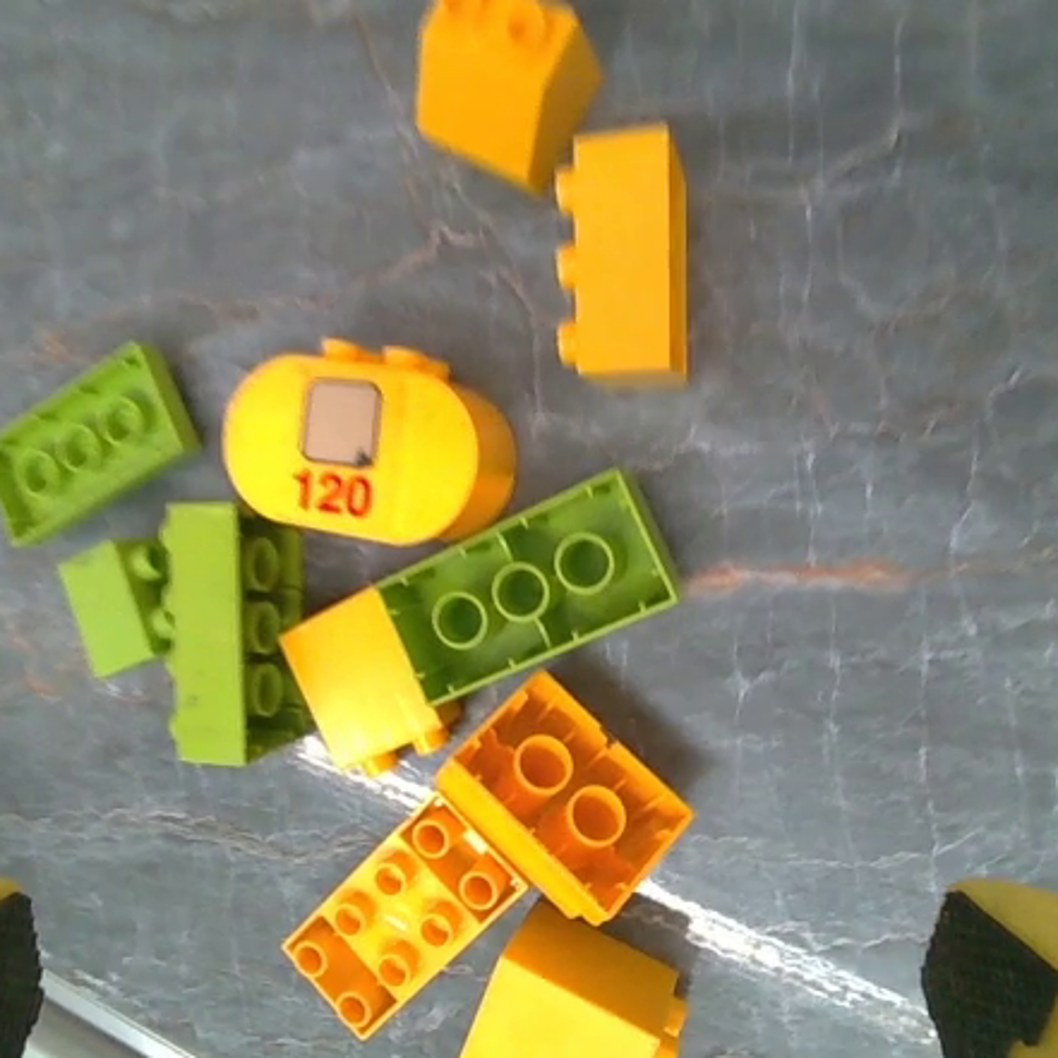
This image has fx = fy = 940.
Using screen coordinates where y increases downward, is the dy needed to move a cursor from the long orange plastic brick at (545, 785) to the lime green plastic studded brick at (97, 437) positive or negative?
negative
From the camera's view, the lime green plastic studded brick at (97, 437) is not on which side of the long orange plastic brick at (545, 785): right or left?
right
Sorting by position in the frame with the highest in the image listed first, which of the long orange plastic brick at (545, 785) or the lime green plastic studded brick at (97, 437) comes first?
the lime green plastic studded brick
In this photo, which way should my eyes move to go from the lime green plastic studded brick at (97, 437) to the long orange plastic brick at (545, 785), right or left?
right
